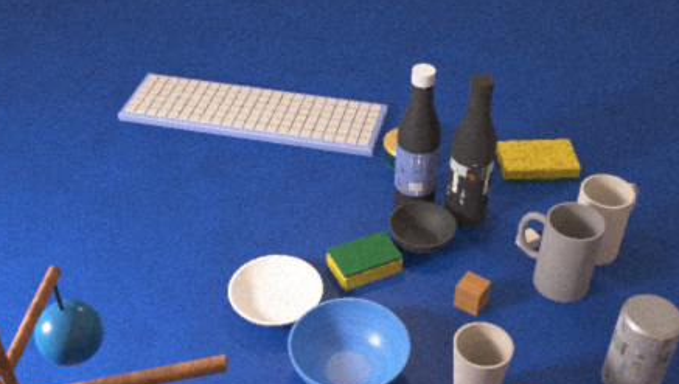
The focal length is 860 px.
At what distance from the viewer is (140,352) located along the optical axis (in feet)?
3.496

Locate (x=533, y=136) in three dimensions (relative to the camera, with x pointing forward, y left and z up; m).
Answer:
(1.407, -0.315, 0.090)

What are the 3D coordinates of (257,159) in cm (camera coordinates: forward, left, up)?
(136.1, 13.1, 5.1)

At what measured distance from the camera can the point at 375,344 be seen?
41.77 inches

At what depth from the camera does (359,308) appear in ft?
3.497

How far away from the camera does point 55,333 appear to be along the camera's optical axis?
0.698 metres

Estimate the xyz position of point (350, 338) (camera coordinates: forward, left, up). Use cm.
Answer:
(107.1, -1.4, -18.3)

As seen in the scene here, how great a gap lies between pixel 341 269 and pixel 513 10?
824 millimetres

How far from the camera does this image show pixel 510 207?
127.4cm

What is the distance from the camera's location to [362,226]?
1.243m

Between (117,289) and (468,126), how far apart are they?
0.517m

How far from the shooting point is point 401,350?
3.362 feet

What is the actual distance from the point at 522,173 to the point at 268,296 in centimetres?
44.1

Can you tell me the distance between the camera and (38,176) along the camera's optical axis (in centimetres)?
132.9

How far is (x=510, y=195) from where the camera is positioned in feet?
4.249
